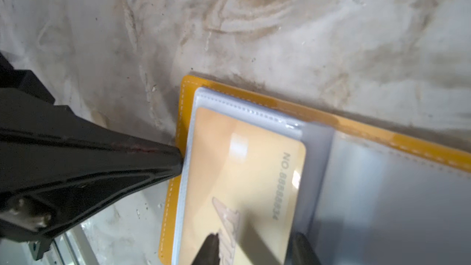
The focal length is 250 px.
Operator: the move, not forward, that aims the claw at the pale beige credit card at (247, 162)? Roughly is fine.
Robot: Left: 0 cm, up: 2 cm.
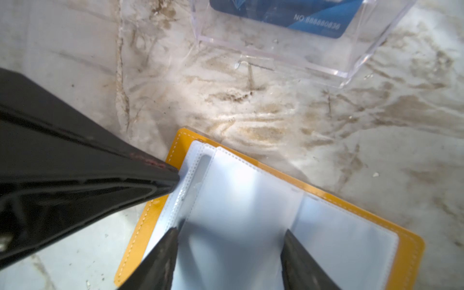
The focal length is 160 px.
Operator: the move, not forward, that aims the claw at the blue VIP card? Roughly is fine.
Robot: Right: 6 cm, up: 11 cm.
